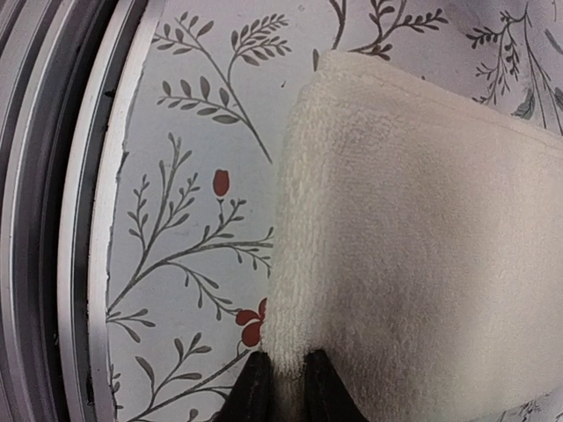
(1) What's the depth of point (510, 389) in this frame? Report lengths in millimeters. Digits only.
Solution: 104
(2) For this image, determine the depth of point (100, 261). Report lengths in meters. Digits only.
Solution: 0.09
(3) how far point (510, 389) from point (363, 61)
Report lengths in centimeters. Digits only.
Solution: 17
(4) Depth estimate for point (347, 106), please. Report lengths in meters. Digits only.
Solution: 0.10
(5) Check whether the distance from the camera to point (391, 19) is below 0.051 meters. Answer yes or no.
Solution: no
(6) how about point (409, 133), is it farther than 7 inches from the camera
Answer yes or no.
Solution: no
